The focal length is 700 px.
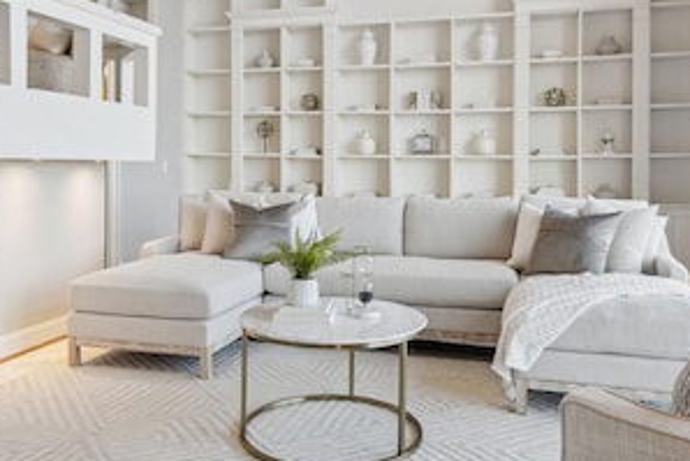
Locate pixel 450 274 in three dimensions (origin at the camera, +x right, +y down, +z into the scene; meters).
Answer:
(0.56, 0.23, 3.81)

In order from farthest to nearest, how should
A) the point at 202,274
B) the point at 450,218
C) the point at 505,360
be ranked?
the point at 450,218 > the point at 202,274 > the point at 505,360

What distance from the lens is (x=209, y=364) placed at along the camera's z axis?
134 inches

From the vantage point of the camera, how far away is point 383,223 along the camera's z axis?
4.52m

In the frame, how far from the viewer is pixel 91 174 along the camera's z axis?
4.60 m

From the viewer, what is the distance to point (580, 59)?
510 centimetres

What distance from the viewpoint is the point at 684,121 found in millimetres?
5158

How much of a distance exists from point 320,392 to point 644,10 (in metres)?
3.66

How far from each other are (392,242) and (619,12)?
2.53 meters

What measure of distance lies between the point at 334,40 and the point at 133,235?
223 cm

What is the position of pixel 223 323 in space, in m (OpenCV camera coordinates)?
(-0.62, 0.46, 3.53)

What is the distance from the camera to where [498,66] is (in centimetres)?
542

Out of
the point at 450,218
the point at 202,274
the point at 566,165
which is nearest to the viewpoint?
the point at 202,274

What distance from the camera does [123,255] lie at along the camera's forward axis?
5.29 m

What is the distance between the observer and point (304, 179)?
5.92 meters

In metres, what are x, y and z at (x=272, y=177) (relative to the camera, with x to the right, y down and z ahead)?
(-0.64, -0.47, 6.00)

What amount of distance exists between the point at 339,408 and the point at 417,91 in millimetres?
3290

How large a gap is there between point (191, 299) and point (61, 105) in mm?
1242

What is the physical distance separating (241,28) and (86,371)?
10.9ft

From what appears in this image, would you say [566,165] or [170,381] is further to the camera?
[566,165]

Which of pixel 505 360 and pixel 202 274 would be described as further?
pixel 202 274

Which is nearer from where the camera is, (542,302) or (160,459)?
(160,459)

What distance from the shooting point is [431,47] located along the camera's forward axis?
18.5 ft
